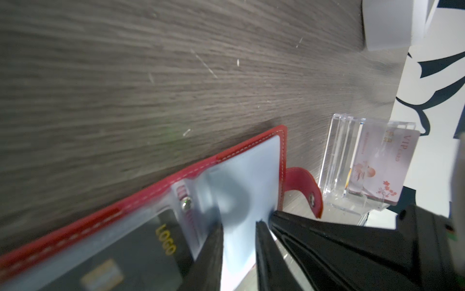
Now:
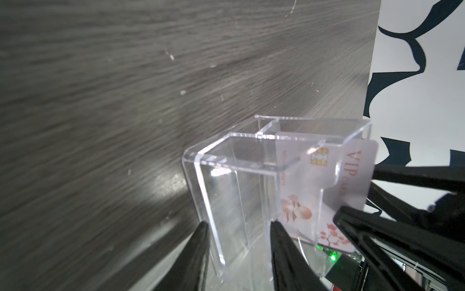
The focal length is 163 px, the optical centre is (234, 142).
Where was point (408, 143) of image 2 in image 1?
[415, 191]
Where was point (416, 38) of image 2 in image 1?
[423, 110]
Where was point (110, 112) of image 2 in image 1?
[330, 86]
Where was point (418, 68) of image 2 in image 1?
[424, 131]
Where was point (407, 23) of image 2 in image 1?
[417, 98]
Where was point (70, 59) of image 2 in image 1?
[332, 66]
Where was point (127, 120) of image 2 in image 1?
[330, 91]
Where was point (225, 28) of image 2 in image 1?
[354, 69]
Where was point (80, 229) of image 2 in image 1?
[312, 124]
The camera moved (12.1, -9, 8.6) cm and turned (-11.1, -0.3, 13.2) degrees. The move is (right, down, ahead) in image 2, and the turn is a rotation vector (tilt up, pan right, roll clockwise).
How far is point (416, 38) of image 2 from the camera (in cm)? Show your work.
Same point in image 1: (423, 110)
Lens distortion: small, but non-square pixels can throw off triangulation
Depth: about 34.7 cm
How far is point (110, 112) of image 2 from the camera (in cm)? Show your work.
Same point in image 1: (330, 86)
Lens distortion: small
Corrected for the turn = (330, 86) rotated by (11.1, 0.3, -13.2) degrees = (321, 24)
Disparity in x = 321 - 110 = 211 px
Pixels from centre = 321 - 234 = 87 px
Depth = (focal length * move right - pixels from centre * move ahead) / disparity = (163 * 12.1 - 87 * 8.6) / 211 = (1972.3 - 748.2) / 211 = 1224.1 / 211 = 5.8 cm
